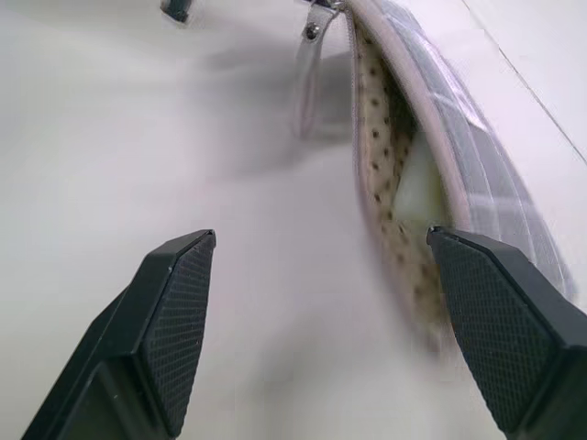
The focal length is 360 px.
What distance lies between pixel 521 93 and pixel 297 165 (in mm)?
221

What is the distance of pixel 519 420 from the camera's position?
64mm

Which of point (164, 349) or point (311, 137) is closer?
point (164, 349)

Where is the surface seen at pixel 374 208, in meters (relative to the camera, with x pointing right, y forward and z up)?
(0.037, 0.159, 0.005)

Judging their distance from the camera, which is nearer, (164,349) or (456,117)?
(164,349)

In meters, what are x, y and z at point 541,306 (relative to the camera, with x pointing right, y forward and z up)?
(0.042, 0.061, -0.015)

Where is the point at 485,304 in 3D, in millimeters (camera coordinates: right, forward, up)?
(39, 73, -17)

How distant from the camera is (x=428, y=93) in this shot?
0.130 metres

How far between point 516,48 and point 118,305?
39.4cm

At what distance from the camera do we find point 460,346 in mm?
84

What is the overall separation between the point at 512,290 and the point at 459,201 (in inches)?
2.27

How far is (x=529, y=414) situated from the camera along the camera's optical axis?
0.062 m

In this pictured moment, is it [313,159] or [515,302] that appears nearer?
[515,302]

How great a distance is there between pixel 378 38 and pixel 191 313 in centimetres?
12.4

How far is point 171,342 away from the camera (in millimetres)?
67

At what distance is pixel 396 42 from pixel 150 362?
5.32 inches

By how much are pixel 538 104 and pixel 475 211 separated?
238mm

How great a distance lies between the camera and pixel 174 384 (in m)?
0.068

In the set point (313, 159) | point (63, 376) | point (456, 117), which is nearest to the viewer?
point (63, 376)

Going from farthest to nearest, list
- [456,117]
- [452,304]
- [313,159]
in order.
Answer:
[313,159] → [456,117] → [452,304]

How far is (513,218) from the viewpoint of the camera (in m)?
0.132

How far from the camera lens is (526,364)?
0.062 meters

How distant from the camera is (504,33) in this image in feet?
1.107
